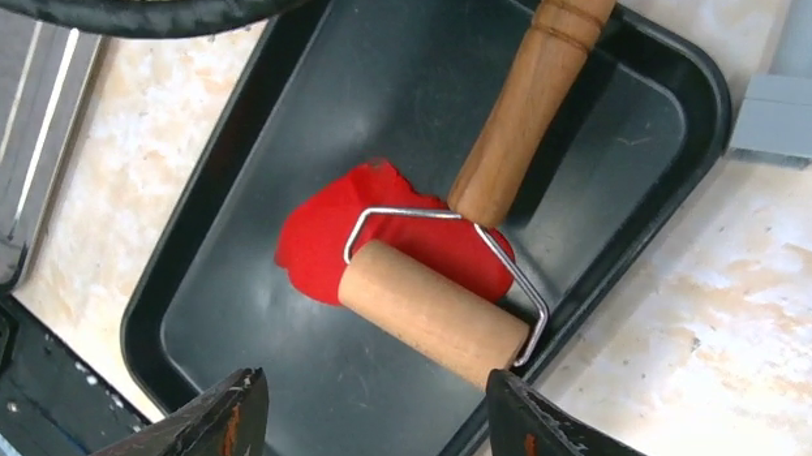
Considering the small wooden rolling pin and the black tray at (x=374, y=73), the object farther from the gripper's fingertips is the black tray.
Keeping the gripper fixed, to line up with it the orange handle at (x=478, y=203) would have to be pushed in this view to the left.
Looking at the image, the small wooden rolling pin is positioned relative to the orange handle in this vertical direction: down.
